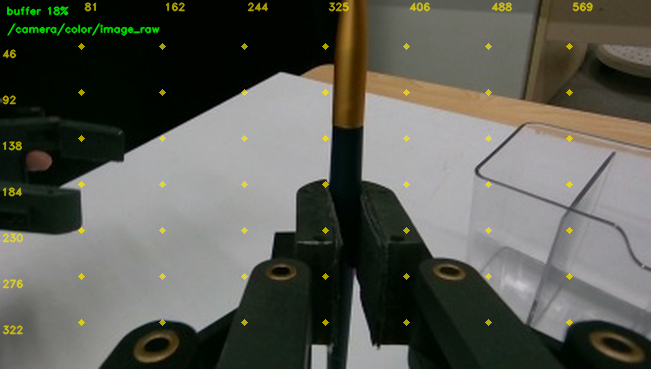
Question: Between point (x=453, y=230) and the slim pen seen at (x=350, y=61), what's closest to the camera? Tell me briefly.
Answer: The slim pen seen at (x=350, y=61) is the nearer one.

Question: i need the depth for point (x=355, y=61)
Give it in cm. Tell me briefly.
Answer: Close to 8.6 cm.

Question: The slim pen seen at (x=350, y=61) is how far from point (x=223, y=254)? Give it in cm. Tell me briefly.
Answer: It's about 25.7 cm.

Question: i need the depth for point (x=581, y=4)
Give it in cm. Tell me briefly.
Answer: It's 115.5 cm away.

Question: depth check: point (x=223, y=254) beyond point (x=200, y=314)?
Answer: Yes

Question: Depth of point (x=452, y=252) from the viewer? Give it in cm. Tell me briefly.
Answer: It's about 27.5 cm away.

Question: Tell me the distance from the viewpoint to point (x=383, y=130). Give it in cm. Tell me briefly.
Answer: Roughly 42.6 cm.

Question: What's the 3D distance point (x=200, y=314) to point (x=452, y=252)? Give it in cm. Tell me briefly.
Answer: Straight line: 18.8 cm.

